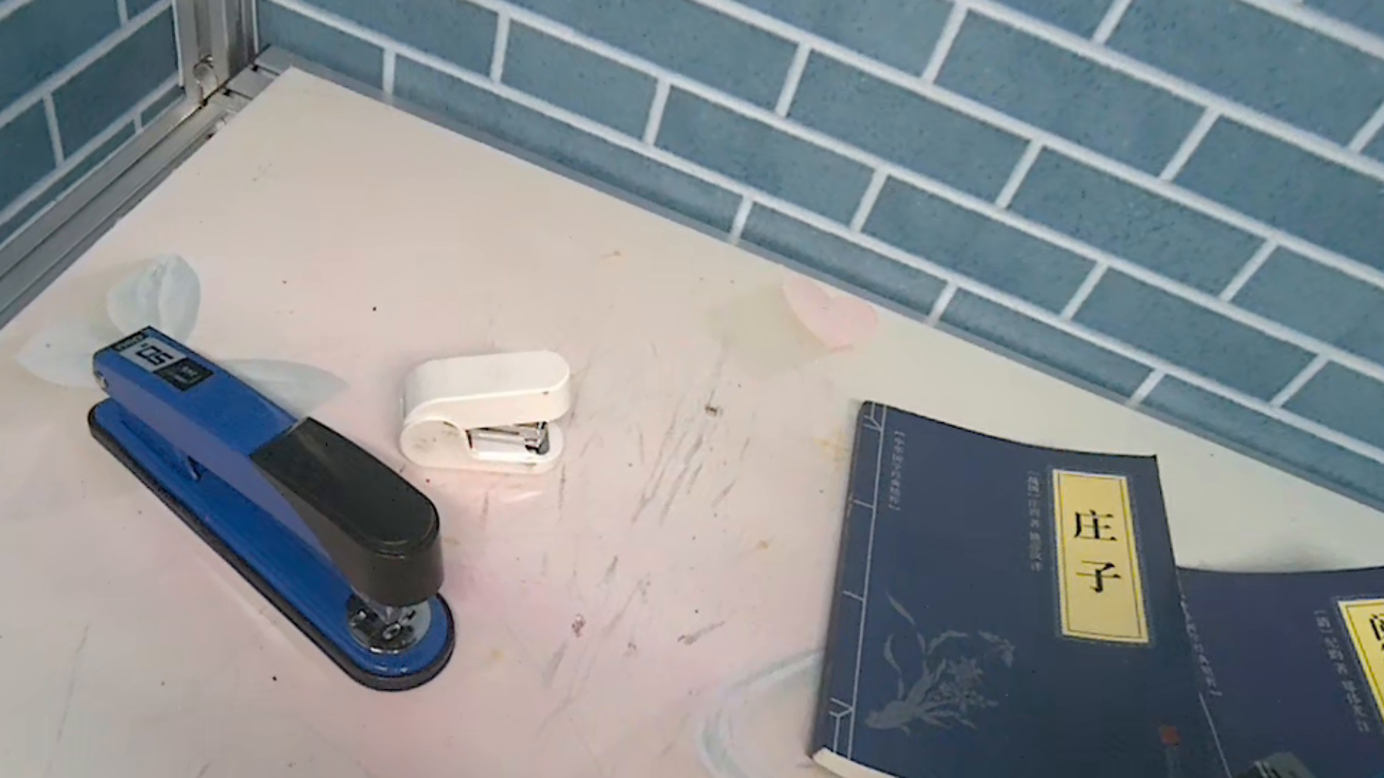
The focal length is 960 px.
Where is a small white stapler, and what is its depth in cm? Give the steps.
Position in the image: (484, 412)
Endpoints: (402, 411), (570, 411)
Size in the image = 570 - 402 = 168 px
Real size: about 6.2 cm
Distance = focal length * real size / size in the image = 960 * 6.2 / 168 = 35.4 cm
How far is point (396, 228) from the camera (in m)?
0.455
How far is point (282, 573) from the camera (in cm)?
32.4
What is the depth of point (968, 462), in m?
0.427
